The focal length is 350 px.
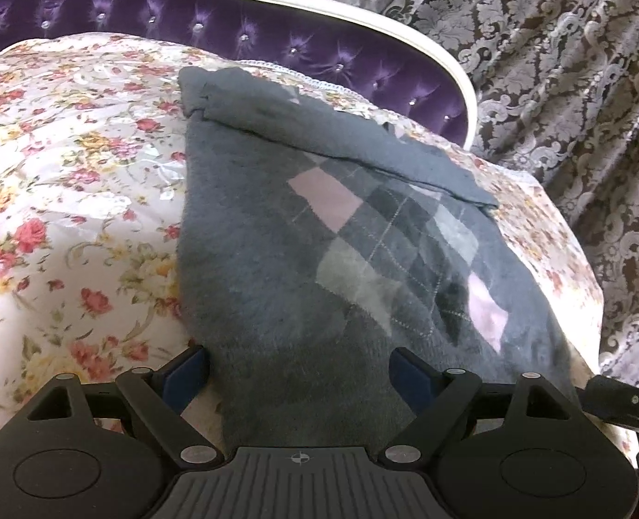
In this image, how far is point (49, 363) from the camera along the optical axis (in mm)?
101

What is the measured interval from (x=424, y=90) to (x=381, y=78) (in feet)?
0.338

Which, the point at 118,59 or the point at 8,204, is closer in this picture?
the point at 8,204

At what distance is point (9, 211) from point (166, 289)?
0.375 ft

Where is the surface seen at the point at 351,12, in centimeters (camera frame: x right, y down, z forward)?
(7.0, -48.0, 54.5)

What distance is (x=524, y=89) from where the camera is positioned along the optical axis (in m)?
0.662

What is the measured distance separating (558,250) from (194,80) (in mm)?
640

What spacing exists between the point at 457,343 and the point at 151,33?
64.5cm

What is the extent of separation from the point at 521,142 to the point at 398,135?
1.679 feet

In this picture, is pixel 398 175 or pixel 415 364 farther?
pixel 398 175

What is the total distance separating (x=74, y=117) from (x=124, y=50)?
0.823ft

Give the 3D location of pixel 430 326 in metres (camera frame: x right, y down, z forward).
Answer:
(0.065, 0.039, 0.194)

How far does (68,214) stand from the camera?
0.508 feet

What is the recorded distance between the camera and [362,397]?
143mm

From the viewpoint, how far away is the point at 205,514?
0.141ft

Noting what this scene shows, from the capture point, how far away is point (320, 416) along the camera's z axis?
5.12 inches

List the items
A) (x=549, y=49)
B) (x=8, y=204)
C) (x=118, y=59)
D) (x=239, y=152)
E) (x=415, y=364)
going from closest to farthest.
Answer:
1. (x=415, y=364)
2. (x=8, y=204)
3. (x=239, y=152)
4. (x=118, y=59)
5. (x=549, y=49)

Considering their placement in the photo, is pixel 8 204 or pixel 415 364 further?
pixel 8 204

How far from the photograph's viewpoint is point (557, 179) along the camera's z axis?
0.783 meters

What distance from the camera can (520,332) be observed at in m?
0.239

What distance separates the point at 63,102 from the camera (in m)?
0.218

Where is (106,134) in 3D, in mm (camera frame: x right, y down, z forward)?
(-162, -98, 218)

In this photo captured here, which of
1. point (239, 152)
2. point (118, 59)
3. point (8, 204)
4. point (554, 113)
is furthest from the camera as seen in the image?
point (554, 113)
